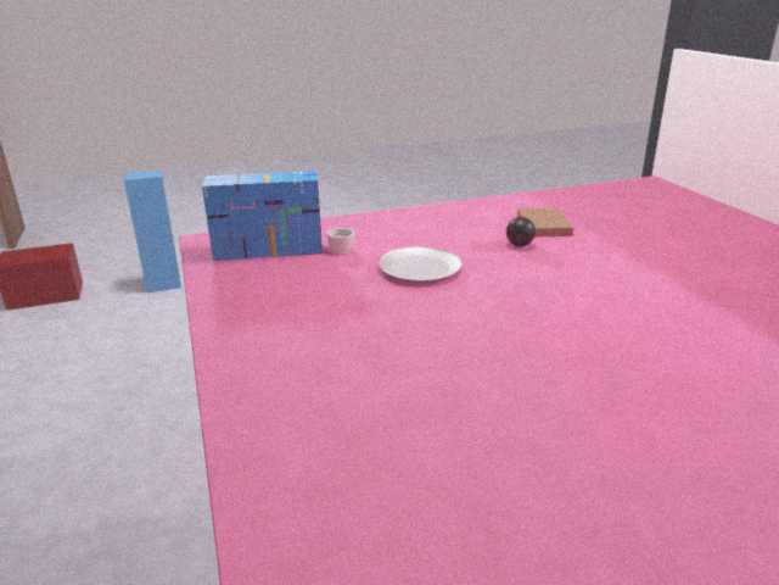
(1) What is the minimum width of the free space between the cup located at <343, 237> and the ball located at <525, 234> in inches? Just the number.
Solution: 11
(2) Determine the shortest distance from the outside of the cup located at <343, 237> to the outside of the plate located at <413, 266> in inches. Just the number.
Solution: 3
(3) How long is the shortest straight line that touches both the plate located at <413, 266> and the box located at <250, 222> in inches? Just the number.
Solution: 5
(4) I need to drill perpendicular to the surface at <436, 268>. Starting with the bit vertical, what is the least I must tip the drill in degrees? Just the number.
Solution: 0
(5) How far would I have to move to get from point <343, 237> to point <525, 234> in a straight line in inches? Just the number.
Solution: 13
